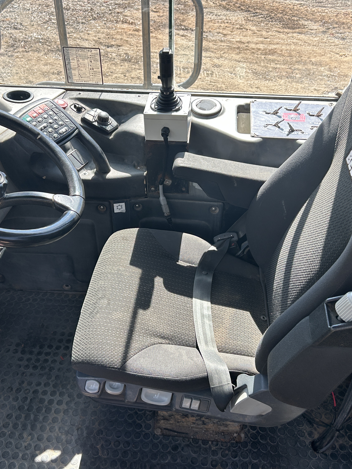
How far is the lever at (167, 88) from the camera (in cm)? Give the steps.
Opposite edges: (168, 48), (161, 111)
True span ≈ 19.0 cm
Span in pixels = √((168 - 161)² + (111 - 48)²) = 63 px
Focal length ≈ 470 px
Distance from the camera = focal length · true span / span in pixels = 470 · 19.0 / 63 = 141.7 cm
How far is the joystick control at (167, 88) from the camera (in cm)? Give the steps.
Opposite edges: (168, 48), (161, 111)
True span ≈ 17.4 cm
Span in pixels = √((168 - 161)² + (111 - 48)²) = 63 px
Distance from the camera = focal length · true span / span in pixels = 470 · 17.4 / 63 = 129.8 cm
